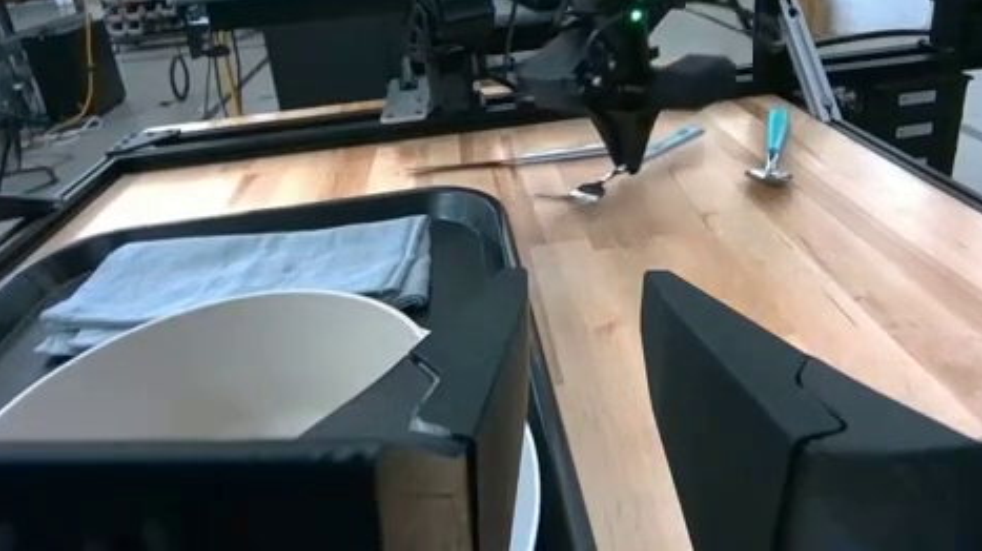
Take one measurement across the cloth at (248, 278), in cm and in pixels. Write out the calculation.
Physical span ≈ 24.8 cm
Edge pixels: (56, 305), (429, 254)
Span in the image = √((429 - 56)² + (305 - 254)²) = 376 px
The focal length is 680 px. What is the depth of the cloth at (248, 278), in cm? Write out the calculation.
Depth = focal length × physical span / span in the image = 680 × 24.8 / 376 = 44.9 cm
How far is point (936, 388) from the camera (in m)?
0.340
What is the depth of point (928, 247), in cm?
45.9
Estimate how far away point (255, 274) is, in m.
0.469
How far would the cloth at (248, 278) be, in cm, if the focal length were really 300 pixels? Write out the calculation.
Depth = focal length × physical span / span in the image = 300 × 24.8 / 376 = 19.8 cm
